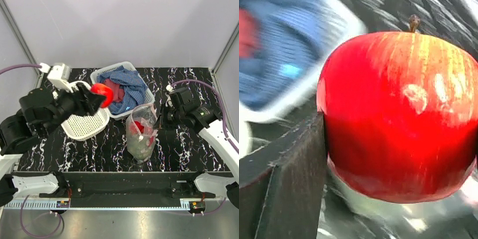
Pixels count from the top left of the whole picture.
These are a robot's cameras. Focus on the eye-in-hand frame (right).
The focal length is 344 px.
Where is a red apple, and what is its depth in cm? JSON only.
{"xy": [404, 122], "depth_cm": 11.9}
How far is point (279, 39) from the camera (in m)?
0.539
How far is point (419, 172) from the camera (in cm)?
12.5
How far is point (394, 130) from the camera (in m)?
0.120
